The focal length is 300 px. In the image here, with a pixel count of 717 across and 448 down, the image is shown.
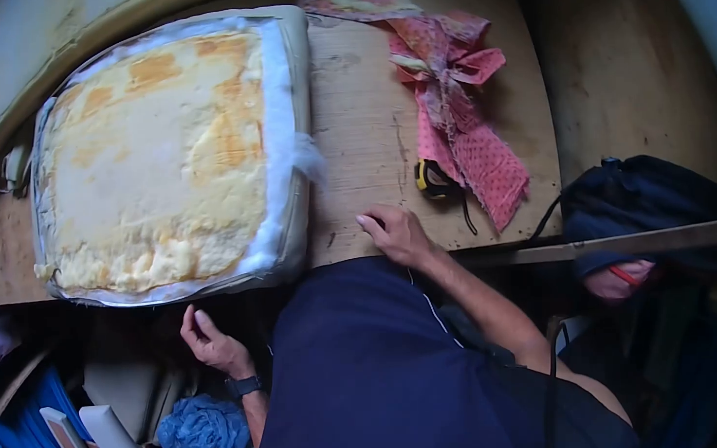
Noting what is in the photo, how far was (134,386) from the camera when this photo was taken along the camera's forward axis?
115.4 cm

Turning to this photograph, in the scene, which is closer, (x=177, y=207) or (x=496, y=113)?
(x=177, y=207)

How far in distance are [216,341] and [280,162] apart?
0.942 feet

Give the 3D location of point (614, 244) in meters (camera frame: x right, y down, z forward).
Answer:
(0.454, 0.023, 0.386)

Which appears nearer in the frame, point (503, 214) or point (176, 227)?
point (176, 227)

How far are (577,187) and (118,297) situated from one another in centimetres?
92.0

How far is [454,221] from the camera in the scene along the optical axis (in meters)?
0.58

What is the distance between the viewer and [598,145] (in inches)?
22.23

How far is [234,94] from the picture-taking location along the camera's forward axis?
1.347ft

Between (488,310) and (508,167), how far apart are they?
325mm

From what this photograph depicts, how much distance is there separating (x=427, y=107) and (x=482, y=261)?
41.6 cm

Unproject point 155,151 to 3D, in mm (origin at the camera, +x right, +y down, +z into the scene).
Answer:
(-327, -125, 393)

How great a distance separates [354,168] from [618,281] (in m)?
0.55

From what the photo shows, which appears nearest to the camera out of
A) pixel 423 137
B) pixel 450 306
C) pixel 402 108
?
pixel 450 306

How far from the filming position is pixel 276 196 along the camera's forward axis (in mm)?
430

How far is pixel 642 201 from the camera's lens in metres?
0.35

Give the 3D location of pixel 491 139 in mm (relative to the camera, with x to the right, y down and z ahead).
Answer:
(275, -182, 564)

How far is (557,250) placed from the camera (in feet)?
1.74

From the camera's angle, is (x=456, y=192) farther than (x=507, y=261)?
No

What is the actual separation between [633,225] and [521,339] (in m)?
0.31

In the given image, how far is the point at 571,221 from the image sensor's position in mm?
520

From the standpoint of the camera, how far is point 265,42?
1.380 feet

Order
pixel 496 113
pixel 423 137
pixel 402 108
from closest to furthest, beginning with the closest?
pixel 423 137 → pixel 402 108 → pixel 496 113
